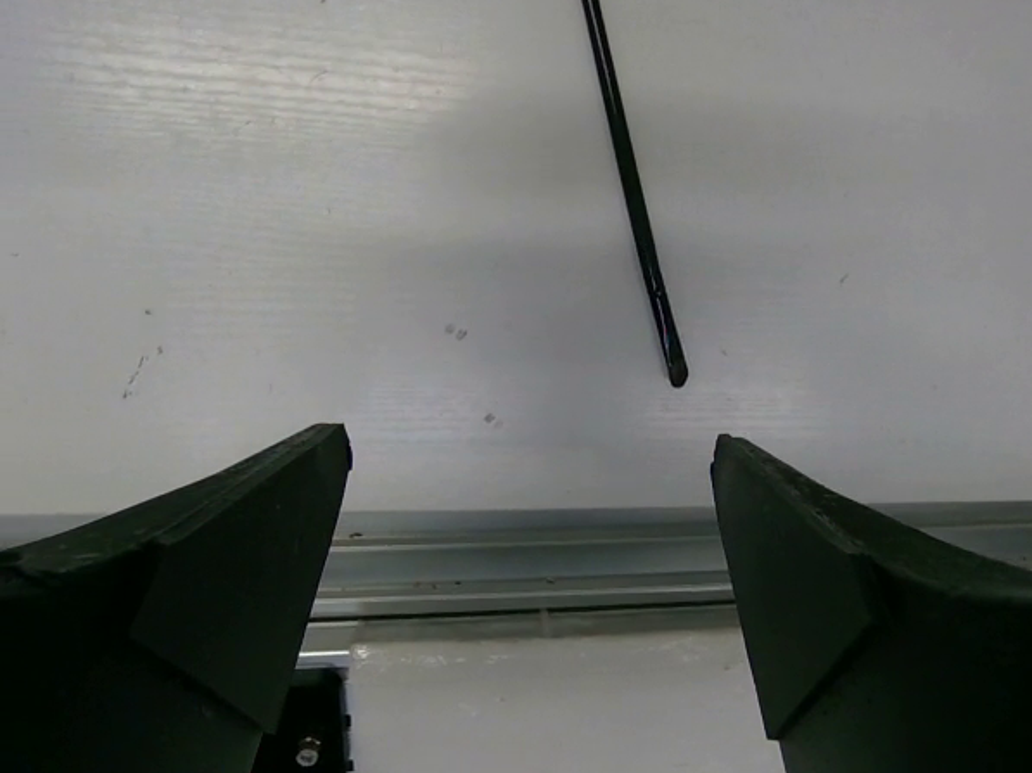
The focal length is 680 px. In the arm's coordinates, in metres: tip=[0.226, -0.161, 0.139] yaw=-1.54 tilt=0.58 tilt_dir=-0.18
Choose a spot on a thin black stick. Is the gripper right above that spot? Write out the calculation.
Thin black stick: pixel (605, 64)
Going straight down, the gripper lands at: (493, 310)
Offset right in the picture ≈ 0.042 m
Offset up in the picture ≈ 0.092 m
Picture right, in the arm's axes = (cos(yaw), sin(yaw)) = (cos(-1.54), sin(-1.54)) = (0.031, -1.000)
Picture up, in the arm's axes = (-sin(yaw), cos(yaw)) = (1.000, 0.031)
Move = offset right · picture right + offset up · picture up = 0.042 · (0.031, -1.000) + 0.092 · (1.000, 0.031) = (0.093, -0.039) m
Goal = tip + move = (0.226, -0.161) + (0.093, -0.039) = (0.319, -0.200) m
Distance to move = √(0.093² + (-0.039)²) = 0.101 m
Lined up (within 0.02 m)? 0.101 ≥ 0.02, so no
